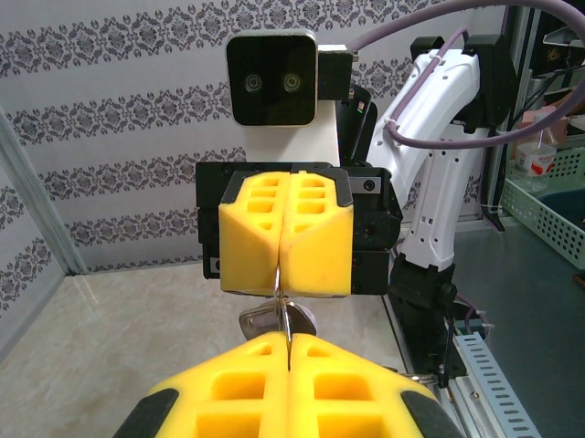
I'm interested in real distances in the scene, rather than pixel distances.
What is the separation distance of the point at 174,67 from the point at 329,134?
1.949 ft

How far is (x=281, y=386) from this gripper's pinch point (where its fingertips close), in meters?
0.028

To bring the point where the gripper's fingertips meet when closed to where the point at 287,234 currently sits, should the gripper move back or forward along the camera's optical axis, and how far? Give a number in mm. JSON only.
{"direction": "forward", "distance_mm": 18}

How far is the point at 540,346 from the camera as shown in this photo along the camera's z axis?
0.537 meters

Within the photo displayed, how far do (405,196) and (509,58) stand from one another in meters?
0.208

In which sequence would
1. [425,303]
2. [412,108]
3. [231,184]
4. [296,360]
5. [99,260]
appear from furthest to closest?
1. [99,260]
2. [425,303]
3. [412,108]
4. [231,184]
5. [296,360]

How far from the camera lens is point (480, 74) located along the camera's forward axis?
0.375 metres

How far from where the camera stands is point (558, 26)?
62.0 cm

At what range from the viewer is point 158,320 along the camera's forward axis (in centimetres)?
68.9

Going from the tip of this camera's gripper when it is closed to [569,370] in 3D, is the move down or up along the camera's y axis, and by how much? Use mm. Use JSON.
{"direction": "down", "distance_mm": 174}

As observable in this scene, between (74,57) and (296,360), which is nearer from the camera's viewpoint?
(296,360)

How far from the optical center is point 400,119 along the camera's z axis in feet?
1.167

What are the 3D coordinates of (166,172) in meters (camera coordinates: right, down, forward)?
(-0.263, -0.110, 0.791)

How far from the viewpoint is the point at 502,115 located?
0.417m

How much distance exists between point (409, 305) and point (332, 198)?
1.495ft

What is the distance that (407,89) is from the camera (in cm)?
37.3

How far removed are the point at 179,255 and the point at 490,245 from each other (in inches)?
28.18

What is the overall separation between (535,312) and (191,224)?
0.710 meters

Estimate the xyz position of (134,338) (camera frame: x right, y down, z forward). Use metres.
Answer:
(-0.279, 0.216, 0.657)

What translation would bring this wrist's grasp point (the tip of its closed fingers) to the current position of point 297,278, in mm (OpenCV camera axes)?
(3, -17, 17)

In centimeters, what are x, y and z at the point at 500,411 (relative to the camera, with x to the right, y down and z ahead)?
(28.1, 24.8, 46.6)

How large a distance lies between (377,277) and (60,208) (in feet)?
2.865

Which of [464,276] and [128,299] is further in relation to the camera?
[128,299]

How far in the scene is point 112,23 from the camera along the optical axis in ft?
2.092

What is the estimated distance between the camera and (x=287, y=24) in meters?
0.640

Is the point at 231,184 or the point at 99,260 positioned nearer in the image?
the point at 231,184

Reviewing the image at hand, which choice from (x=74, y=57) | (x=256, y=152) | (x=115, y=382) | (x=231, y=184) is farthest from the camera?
(x=74, y=57)
